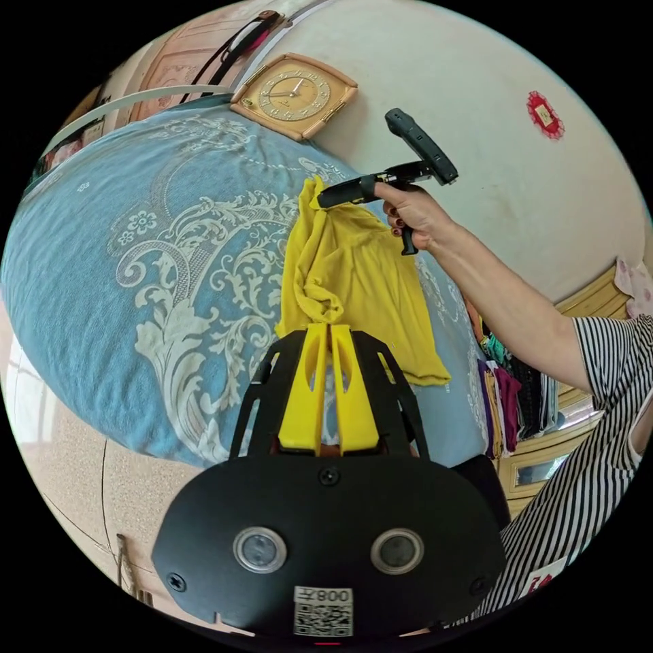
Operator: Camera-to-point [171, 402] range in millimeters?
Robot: 113 mm.
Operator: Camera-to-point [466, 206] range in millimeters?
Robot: 704 mm.
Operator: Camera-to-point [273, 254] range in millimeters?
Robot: 239 mm.
